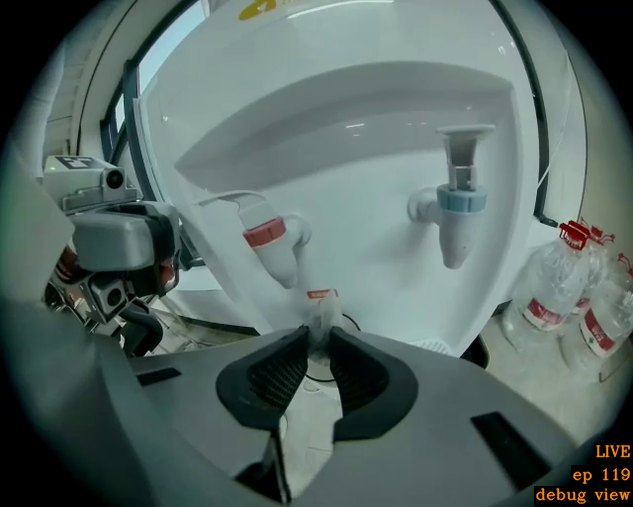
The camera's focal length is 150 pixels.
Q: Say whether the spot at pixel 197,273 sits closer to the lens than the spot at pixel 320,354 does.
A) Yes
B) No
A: B) No
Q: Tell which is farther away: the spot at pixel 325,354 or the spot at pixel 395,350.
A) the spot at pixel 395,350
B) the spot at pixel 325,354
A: B) the spot at pixel 325,354
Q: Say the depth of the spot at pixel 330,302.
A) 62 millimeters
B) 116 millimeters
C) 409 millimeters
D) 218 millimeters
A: B) 116 millimeters
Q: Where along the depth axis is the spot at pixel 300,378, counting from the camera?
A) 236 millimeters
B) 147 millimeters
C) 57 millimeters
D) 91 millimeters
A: D) 91 millimeters
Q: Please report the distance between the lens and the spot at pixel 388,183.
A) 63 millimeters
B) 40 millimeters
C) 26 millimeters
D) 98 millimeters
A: D) 98 millimeters
